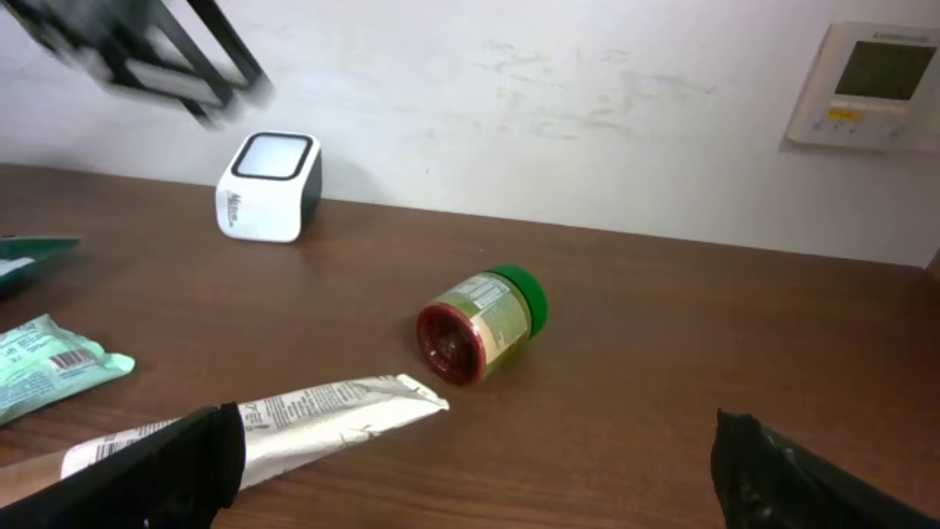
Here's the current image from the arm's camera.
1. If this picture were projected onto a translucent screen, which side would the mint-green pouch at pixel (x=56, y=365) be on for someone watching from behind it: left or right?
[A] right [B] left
A
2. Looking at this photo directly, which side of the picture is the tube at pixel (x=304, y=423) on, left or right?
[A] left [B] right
A
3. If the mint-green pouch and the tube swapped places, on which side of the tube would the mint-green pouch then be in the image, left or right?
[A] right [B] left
A
